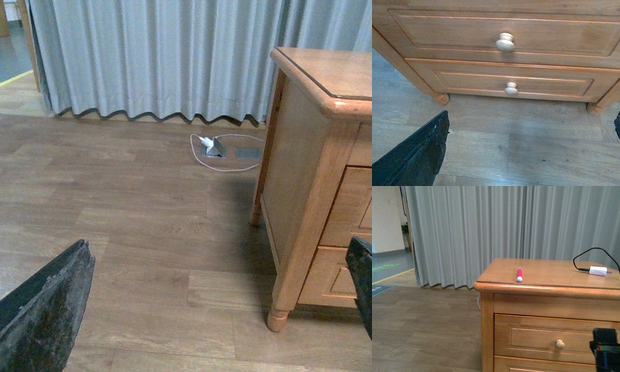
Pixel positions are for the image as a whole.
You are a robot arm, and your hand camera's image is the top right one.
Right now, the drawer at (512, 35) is 178 mm from the gripper tips.
